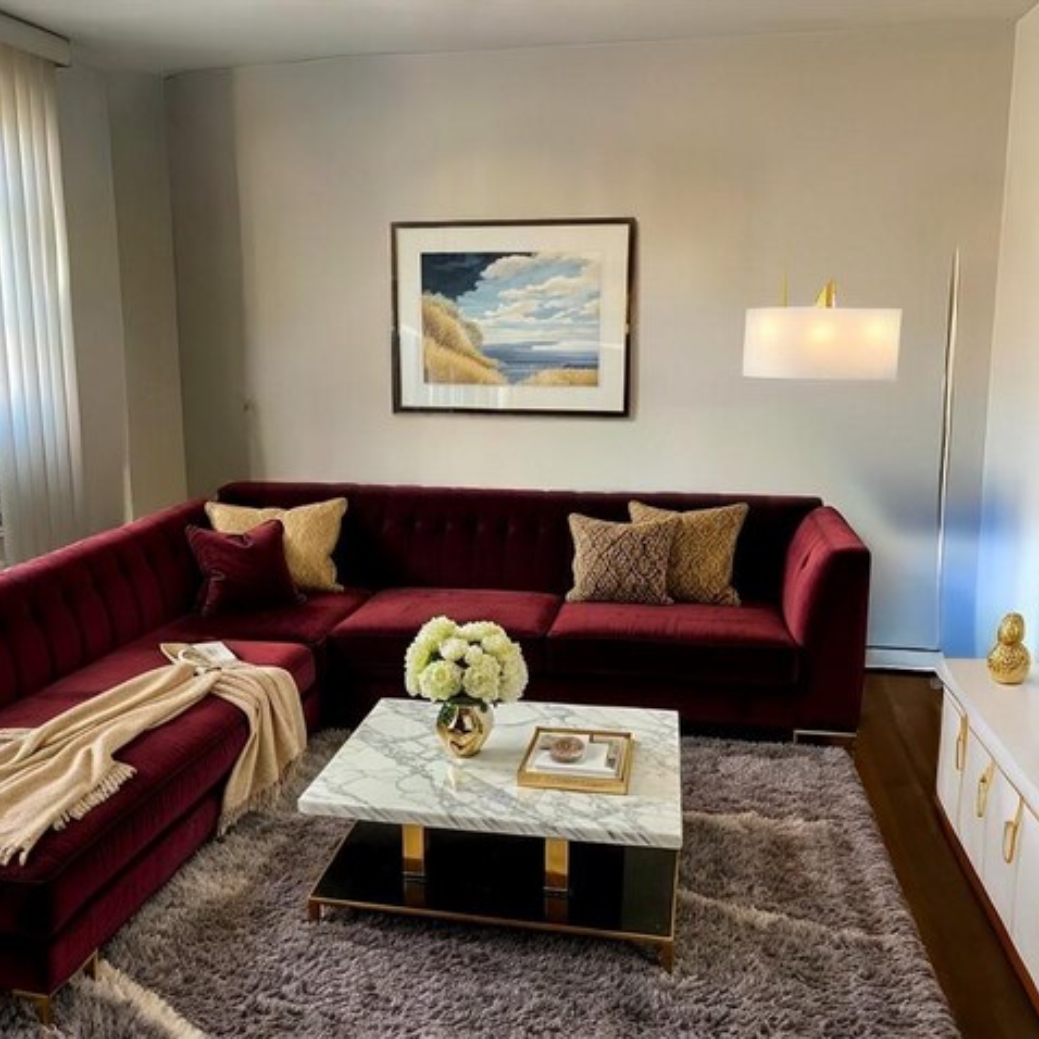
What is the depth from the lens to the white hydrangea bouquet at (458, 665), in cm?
280.5
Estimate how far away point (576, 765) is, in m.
2.732
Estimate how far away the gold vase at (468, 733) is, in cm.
284.8
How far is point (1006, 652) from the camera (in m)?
3.086
